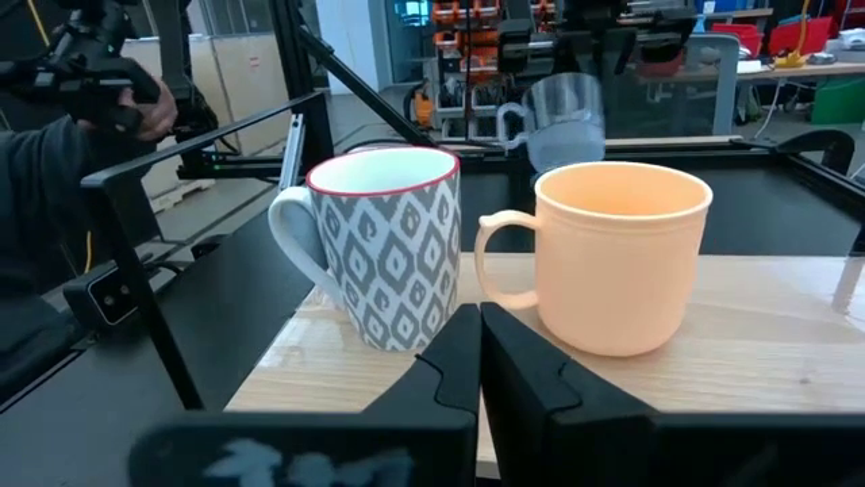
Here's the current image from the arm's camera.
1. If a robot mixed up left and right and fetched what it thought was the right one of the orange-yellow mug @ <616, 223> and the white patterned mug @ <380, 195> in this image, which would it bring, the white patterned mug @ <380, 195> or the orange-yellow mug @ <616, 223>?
The white patterned mug.
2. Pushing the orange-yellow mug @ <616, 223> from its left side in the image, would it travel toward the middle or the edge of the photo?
The edge.
